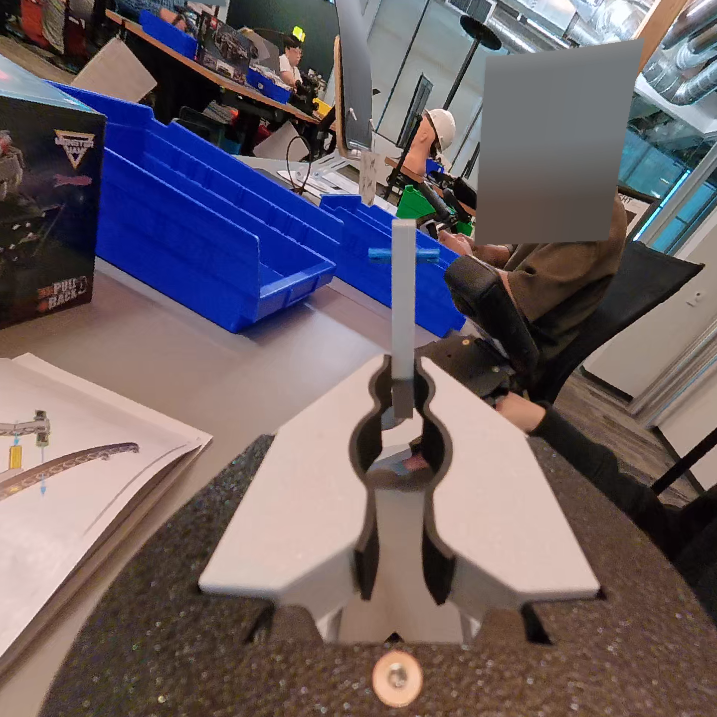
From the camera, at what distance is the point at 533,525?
69mm

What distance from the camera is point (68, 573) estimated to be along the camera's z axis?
0.169 m

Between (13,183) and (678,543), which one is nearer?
(13,183)

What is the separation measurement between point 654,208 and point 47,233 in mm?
1858

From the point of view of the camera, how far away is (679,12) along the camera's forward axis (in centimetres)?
292.8

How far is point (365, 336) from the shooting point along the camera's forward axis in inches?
21.37

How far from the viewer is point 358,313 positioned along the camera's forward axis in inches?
23.50

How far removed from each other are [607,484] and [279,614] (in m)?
0.355

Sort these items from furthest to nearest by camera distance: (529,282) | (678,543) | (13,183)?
1. (529,282)
2. (678,543)
3. (13,183)

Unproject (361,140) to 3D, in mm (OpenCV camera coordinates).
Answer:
(21, -579, 1172)

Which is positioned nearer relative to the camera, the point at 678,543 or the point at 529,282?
the point at 678,543

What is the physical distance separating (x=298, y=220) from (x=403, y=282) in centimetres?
44.7

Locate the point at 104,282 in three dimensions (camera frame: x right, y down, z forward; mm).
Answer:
(-223, -63, 398)

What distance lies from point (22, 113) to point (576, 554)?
1.086 ft

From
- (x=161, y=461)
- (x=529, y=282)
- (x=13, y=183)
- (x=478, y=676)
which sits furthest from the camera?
(x=529, y=282)

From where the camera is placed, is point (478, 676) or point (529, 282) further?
point (529, 282)

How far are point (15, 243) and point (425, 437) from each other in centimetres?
30.1

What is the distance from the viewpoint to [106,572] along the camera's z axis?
7.68 inches

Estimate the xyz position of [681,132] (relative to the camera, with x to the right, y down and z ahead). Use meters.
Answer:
(3.860, -2.647, 4.715)

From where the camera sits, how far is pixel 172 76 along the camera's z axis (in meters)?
3.000

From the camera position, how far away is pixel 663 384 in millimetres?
3381

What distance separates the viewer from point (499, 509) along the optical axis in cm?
7.3

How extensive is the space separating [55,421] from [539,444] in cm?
23.7
